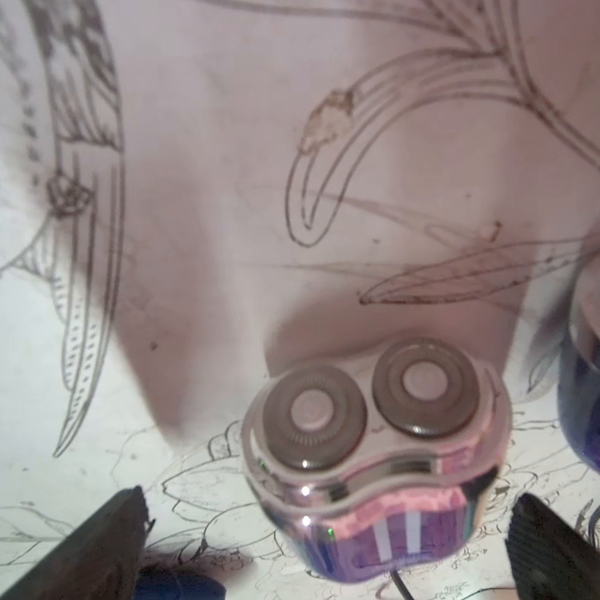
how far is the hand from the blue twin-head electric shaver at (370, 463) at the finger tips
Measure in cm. The gap between the jaw tips and the blue twin-head electric shaver at (370, 463) is about 2.9 cm.
